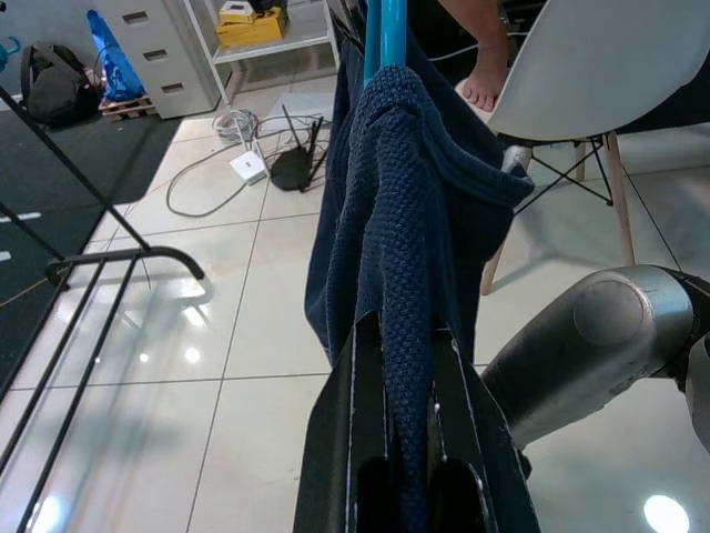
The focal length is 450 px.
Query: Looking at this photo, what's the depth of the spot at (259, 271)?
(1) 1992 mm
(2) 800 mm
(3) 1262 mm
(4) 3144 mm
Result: 3
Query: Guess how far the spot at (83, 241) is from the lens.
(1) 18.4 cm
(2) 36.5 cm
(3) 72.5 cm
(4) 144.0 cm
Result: 4
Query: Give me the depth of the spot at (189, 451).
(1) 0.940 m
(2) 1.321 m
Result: 1
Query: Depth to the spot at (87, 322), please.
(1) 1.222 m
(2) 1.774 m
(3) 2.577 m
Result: 1
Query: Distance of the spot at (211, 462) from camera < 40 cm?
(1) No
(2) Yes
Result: 1
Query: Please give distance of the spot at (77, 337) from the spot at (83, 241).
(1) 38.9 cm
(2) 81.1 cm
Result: 1
